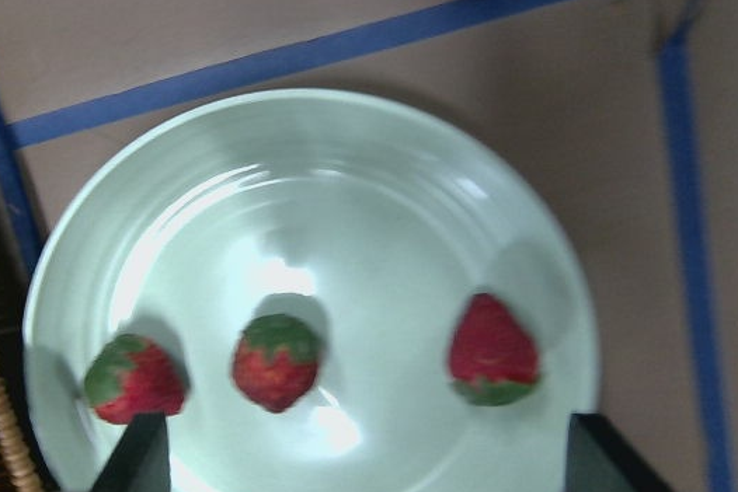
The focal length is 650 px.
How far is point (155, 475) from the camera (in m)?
0.135
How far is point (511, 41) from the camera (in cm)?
24.3
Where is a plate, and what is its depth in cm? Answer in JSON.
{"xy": [344, 210], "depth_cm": 25.5}
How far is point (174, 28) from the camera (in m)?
0.254
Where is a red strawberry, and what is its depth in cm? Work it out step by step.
Pixel: (494, 360)
Endpoints: (493, 295), (493, 404)
Span in the image = 404 - 295 = 109 px
Real span ≈ 4.0 cm
Depth = focal length · real span / span in the image = 650 · 4.0 / 109 = 23.9 cm
